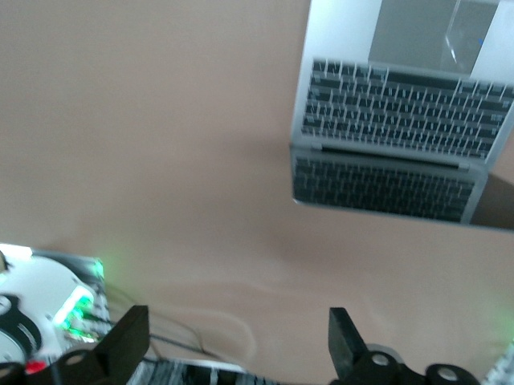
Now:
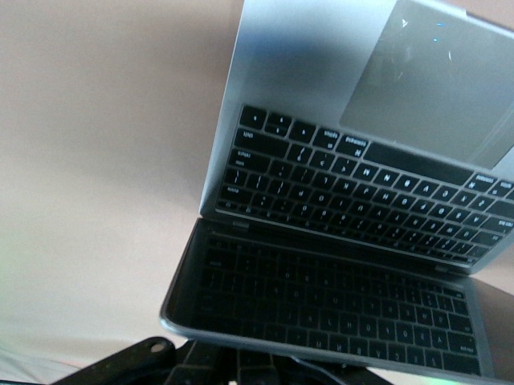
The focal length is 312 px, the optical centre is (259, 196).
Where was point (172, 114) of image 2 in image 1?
[273, 71]
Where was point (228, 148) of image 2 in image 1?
[306, 89]
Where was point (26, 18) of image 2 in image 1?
[205, 30]
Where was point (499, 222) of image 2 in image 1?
[491, 117]
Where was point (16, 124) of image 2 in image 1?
[187, 93]
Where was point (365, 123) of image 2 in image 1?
[383, 57]
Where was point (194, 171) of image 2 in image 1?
[285, 108]
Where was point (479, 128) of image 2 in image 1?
[452, 48]
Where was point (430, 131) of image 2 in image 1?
[423, 55]
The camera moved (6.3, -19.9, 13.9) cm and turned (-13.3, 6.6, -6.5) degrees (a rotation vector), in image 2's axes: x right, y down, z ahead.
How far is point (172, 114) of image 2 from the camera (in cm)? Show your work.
In image 1: (273, 71)
Lens distortion: small
Corrected for the turn = (273, 71) rotated by (13.3, -6.6, 6.5) degrees = (257, -22)
Disparity in y = -22 - 114 = -136 px
Pixels from centre = -22 - 196 = -218 px
Depth = (focal length × move down - pixels from centre × move ahead) / disparity = (312 × (-19.9) - (-218) × 13.9) / (-136) = (-6208.8 - (-3030.2)) / (-136) = -3178.6 / (-136) = 23.4 cm
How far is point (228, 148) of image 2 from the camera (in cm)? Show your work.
In image 1: (306, 89)
Lens distortion: small
Corrected for the turn = (306, 89) rotated by (13.3, -6.6, 6.5) degrees = (290, 7)
Disparity in y = 7 - 148 = -141 px
Pixels from centre = 7 - 196 = -189 px
Depth = (focal length × move down - pixels from centre × move ahead) / disparity = (312 × (-19.9) - (-189) × 13.9) / (-141) = (-6208.8 - (-2627.1)) / (-141) = -3581.7 / (-141) = 25.4 cm
